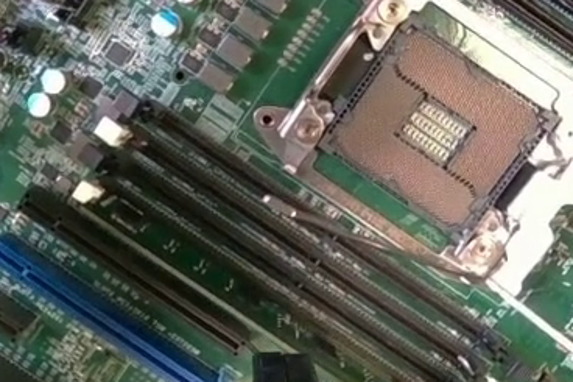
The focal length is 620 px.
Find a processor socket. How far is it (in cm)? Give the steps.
Location: (428, 123)
Opposite edges: (361, 81), (510, 181)
Span in pixels = √((510 - 361)² + (181 - 81)²) = 179 px
Actual span ≈ 5.9 cm
Depth = focal length · actual span / span in pixels = 620 · 5.9 / 179 = 20.4 cm
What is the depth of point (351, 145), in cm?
20.3
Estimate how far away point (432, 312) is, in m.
0.208
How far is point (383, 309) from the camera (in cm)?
20.6
